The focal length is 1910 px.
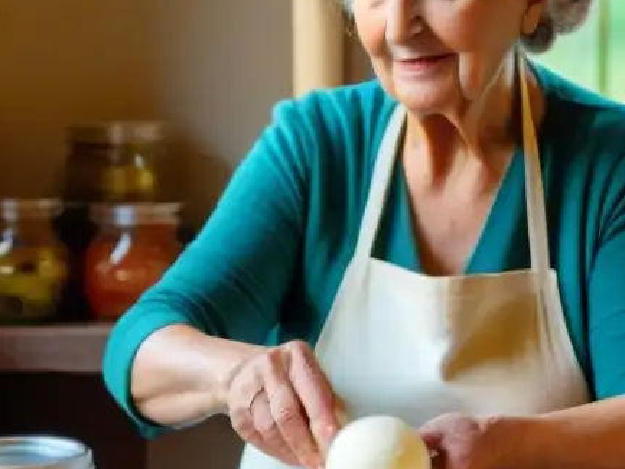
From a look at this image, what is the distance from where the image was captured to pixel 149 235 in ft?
10.4

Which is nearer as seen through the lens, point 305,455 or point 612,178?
point 305,455

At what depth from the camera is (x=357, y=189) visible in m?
2.12

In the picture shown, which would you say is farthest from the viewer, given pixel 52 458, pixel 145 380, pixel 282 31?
pixel 282 31

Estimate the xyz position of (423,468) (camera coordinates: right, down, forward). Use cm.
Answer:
(9, 19, 158)

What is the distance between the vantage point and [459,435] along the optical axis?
164 cm

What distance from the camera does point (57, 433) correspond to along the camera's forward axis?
133 inches

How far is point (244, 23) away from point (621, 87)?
74 cm

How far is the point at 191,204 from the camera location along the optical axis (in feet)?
11.1

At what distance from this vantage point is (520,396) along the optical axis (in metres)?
2.03

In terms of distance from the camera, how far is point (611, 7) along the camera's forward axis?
11.6 feet

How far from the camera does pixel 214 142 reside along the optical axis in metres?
3.36

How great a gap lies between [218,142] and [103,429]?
547mm

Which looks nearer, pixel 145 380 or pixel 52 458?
pixel 52 458

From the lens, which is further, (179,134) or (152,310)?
(179,134)

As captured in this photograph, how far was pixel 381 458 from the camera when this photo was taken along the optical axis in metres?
1.57

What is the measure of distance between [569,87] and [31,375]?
1.55m

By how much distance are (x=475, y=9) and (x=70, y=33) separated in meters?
1.62

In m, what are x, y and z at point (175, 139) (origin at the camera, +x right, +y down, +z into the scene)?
(-0.24, -0.17, 3.37)

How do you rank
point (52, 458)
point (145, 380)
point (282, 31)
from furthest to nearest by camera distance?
point (282, 31)
point (145, 380)
point (52, 458)

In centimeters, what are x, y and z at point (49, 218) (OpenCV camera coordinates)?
(-43, -3, 320)

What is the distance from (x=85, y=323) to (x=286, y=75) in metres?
0.55

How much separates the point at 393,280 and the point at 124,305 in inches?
46.1
